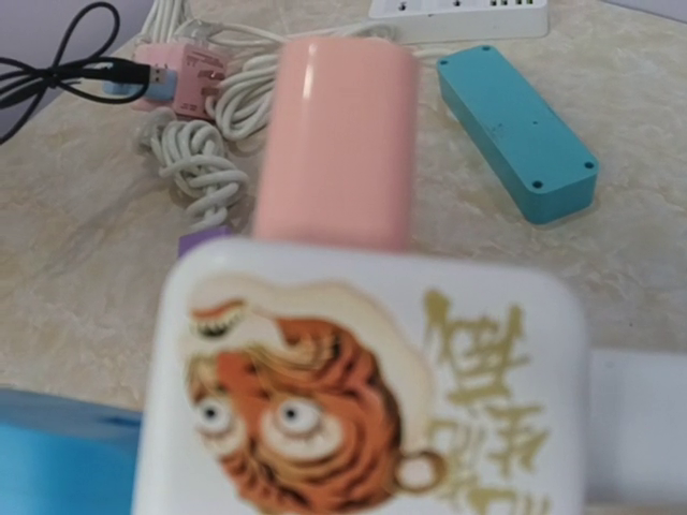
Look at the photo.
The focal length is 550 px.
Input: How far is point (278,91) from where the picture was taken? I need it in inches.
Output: ~3.7 inches
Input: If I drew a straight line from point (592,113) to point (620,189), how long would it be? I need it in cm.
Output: ~7.7 centimeters
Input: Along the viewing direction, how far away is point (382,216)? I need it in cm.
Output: ~8.5 centimeters
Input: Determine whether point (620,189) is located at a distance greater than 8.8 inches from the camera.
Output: yes
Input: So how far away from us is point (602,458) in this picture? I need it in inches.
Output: ~2.7 inches
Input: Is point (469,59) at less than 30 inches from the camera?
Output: yes
